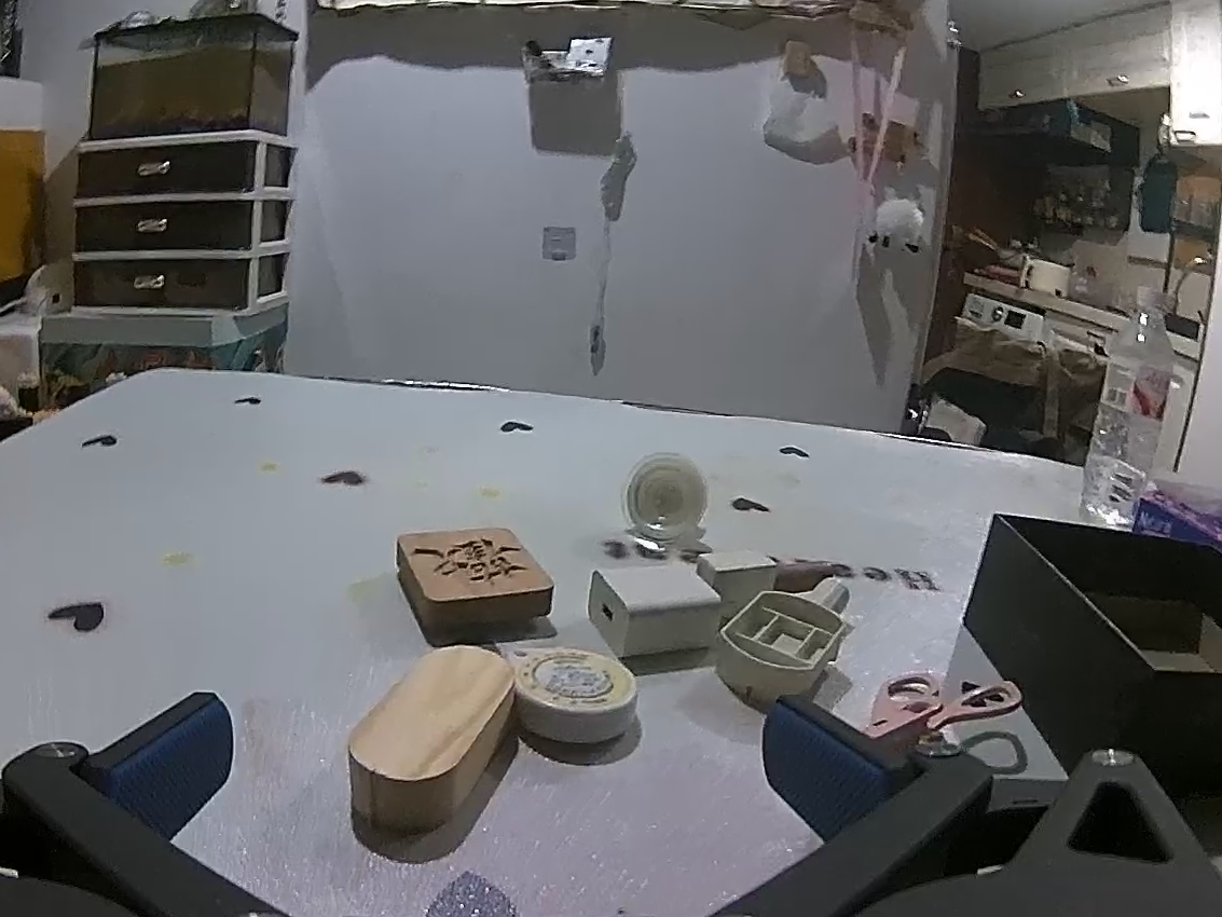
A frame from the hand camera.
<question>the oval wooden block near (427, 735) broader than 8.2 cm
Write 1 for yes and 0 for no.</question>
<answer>0</answer>
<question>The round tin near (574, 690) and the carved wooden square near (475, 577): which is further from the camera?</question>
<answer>the carved wooden square</answer>
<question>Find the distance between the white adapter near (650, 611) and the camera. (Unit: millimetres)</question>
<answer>361 mm</answer>
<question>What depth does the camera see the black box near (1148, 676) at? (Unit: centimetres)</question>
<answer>24.0 cm</answer>
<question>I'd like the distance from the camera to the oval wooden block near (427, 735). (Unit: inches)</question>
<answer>10.6 in</answer>
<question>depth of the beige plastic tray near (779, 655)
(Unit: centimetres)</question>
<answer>34.7 cm</answer>
